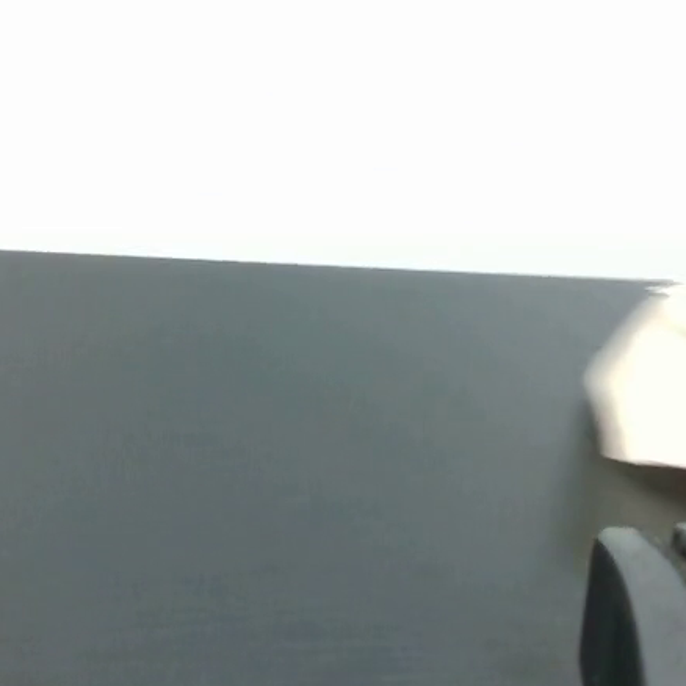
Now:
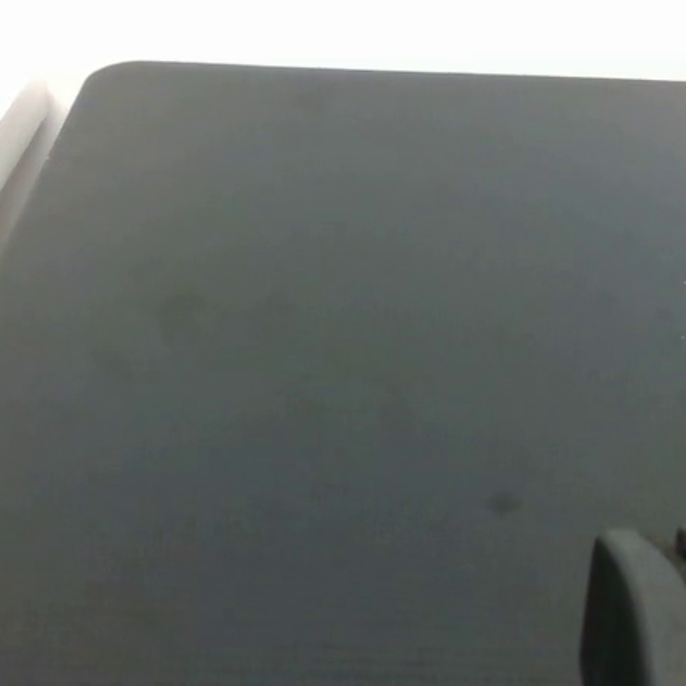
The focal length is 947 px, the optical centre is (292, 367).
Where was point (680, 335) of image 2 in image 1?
[299, 559]
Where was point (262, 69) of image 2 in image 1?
out of view
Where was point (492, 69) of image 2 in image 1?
[158, 247]
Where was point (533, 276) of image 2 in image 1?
[172, 500]
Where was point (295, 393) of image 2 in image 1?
out of view
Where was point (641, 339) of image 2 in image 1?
[264, 566]
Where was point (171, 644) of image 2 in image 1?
out of view
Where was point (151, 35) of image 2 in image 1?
out of view
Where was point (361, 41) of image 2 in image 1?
[26, 217]
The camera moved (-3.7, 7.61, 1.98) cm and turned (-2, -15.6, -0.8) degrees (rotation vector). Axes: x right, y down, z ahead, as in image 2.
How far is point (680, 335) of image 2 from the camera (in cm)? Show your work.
In image 1: (299, 559)
Lens distortion: small
With the camera's turn undone = (299, 559) rotated by (2, 15.6, 0.8) degrees = (560, 533)
Shift in y = 533 − 335 = 198 px
Pixels from centre = 533 − 367 = 166 px
Depth = (focal length × move down − pixels from centre × move ahead) / shift = (947 × 7.61 − 166 × 1.98) / 198 = (7206.67 − 328.68) / 198 = 6877.99 / 198 = 34.7 cm
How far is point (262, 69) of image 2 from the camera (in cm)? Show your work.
In image 1: out of view, so can't triangulate
Estimated depth ≈ 49.6 cm
